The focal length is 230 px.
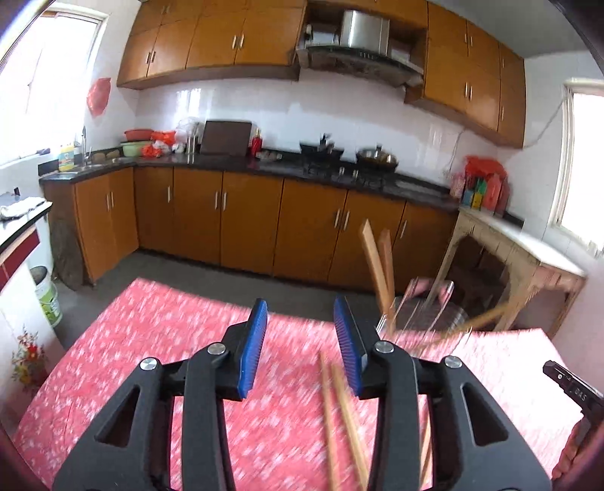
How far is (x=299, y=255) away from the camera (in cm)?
151.7

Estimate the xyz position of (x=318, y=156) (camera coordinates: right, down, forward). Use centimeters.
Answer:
(11.0, -57.4, 142.2)

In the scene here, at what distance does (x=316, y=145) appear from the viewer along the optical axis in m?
1.370

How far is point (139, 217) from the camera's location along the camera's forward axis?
148.1 centimetres

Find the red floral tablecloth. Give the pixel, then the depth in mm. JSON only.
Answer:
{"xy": [151, 340], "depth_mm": 312}

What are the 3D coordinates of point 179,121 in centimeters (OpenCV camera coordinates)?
(-106.9, -109.1, 163.8)

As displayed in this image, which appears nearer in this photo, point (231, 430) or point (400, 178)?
point (231, 430)

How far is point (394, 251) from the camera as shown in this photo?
145.4 centimetres

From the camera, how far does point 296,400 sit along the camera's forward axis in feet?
0.919

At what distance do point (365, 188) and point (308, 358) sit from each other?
3.739ft

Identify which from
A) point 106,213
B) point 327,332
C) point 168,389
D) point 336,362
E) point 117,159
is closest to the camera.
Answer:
point 168,389

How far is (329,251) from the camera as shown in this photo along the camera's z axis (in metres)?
1.489

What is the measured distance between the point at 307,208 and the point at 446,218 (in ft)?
3.047

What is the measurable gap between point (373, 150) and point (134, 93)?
2317 millimetres

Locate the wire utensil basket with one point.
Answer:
[423,314]

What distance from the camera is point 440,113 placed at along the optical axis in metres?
1.427

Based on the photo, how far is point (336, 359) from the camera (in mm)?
362

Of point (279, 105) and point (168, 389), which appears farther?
point (279, 105)

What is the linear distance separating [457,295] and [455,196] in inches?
38.07
